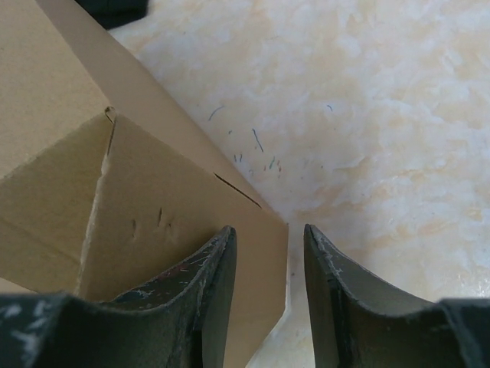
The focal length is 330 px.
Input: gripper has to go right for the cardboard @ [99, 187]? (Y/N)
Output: N.
